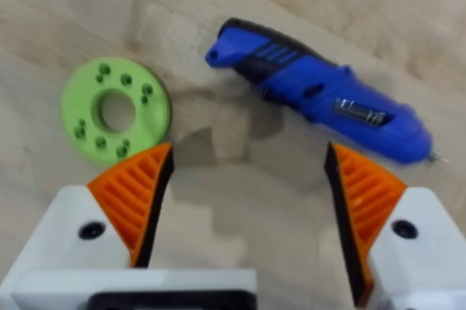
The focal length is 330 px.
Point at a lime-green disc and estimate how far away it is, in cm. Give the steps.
Location: (116, 107)
Endpoints: (65, 129), (162, 85)
Apparent size = √((162 − 65)² + (129 − 85)²) = 107 px
Real size ≈ 8.8 cm
Distance from the camera = focal length × real size / apparent size = 330 × 8.8 / 107 = 27.1 cm
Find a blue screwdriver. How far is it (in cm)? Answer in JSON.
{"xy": [320, 86], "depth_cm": 25.5}
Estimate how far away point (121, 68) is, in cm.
26.8
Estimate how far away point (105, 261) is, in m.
0.10
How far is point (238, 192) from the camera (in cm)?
30.3
